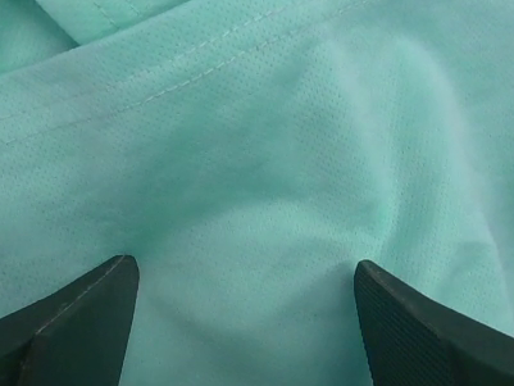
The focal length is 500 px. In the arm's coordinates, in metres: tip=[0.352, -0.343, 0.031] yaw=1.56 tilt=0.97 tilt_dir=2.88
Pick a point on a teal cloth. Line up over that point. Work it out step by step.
Teal cloth: pixel (298, 95)
Spot straight below the gripper: (241, 270)
Error right in the picture ≈ 0.014 m
Error up in the picture ≈ 0.051 m
Picture right, in the arm's axes = (cos(yaw), sin(yaw)) = (cos(1.56), sin(1.56)) = (0.011, 1.000)
Picture up, in the arm's axes = (-sin(yaw), cos(yaw)) = (-1.000, 0.011)
Move = error right × picture right + error up × picture up = 0.014 × (0.011, 1.000) + 0.051 × (-1.000, 0.011) = (-0.051, 0.015) m
New position = tip + move = (0.352, -0.343) + (-0.051, 0.015) = (0.301, -0.328) m
Distance to move = √((-0.051)² + 0.015²) = 0.053 m
Lined up before moving (within 0.02 m)? 0.053 ≥ 0.02, so no
